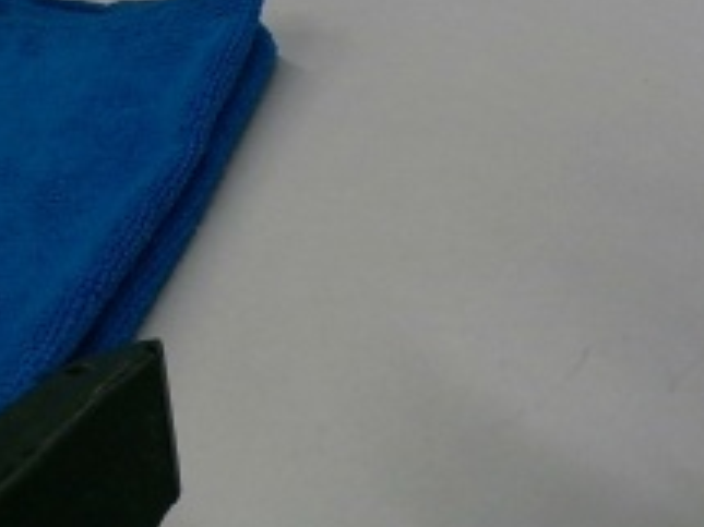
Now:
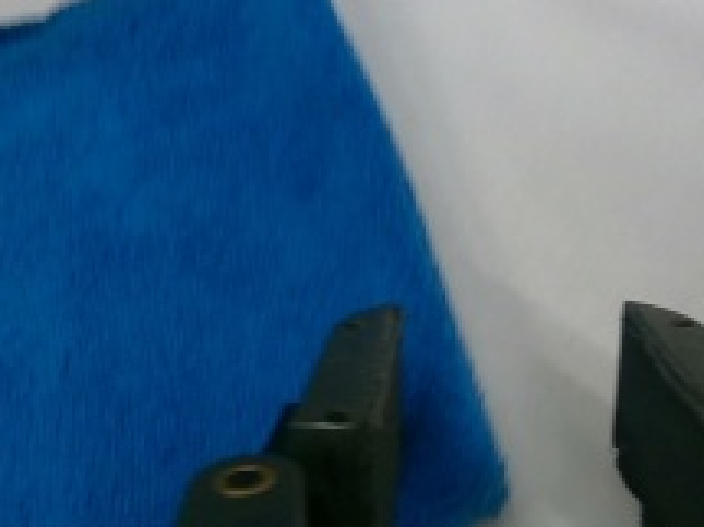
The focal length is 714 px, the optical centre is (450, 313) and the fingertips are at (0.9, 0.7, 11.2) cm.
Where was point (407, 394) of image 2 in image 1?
[119, 82]
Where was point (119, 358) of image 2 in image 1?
out of view
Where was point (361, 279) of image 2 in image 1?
[128, 44]
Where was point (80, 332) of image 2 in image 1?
out of view
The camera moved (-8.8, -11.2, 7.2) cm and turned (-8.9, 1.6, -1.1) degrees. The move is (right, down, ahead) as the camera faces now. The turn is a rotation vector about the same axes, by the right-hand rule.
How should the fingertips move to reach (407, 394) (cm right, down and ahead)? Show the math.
Same point in image 1: (119, 82)
Lens distortion: small
Without the rotation = (119, 82) rotated by (8.9, -1.6, 1.1) degrees = (77, -60)
Parallax in y = -60 − 394 = -454 px
Pixels from centre = -60 − 313 = -373 px
Depth = (focal length × move down − pixels from centre × move ahead) / parallax = (714 × (-11.2) − (-373) × 7.2) / (-454) = (-7996.8 − (-2685.6)) / (-454) = -5311.2 / (-454) = 11.7 cm
Right of the camera = (x − centre x) × depth / focal length = (407 − 450) × 11.7 / 714 = -0.7 cm
Down from the camera = (y − centre y) × depth / focal length = (394 − 313) × 11.7 / 714 = 1.3 cm
From the fingertips = (right, down, depth) − fingertips = (-0.7, 1.3, 11.7) − (0.9, 0.7, 11.2) = (-1.6, 0.6, 0.5) cm
If I closed now, would that point be between the fingertips? yes
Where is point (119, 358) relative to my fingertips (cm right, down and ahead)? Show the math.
Same point in image 1: out of view, so can't triangulate
Estimated depth ≈ 12.7 cm
Right of the camera = (x − centre x) × depth / focal length = (119 − 450) × 12.7 / 714 = -5.9 cm
Down from the camera = (y − centre y) × depth / focal length = (358 − 313) × 12.7 / 714 = 0.8 cm
From the fingertips = (right, down, depth) − fingertips = (-5.9, 0.8, 12.7) − (0.9, 0.7, 11.2) = (-6.8, 0.1, 1.5) cm
If I closed now, would that point be between the fingertips? no
